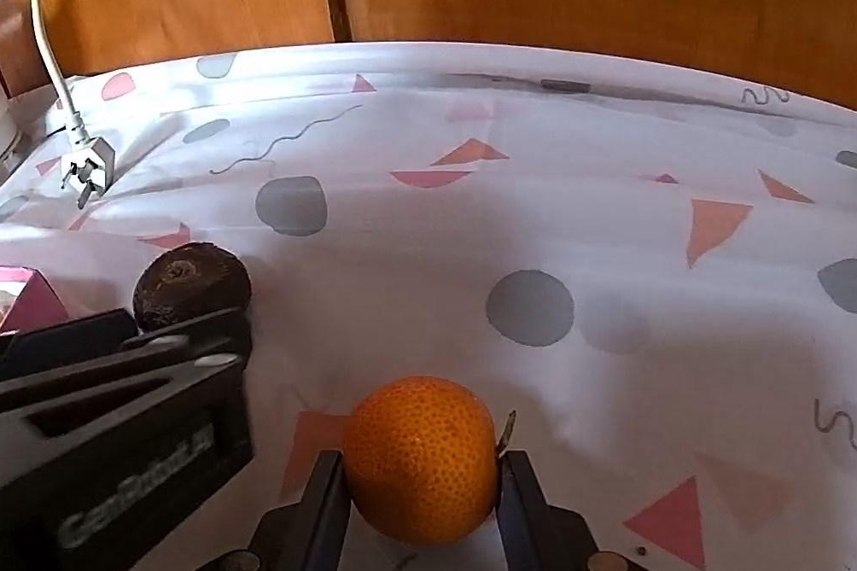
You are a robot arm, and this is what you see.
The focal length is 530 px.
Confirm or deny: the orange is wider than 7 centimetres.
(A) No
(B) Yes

(A)

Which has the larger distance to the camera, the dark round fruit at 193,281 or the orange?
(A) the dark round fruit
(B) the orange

(A)

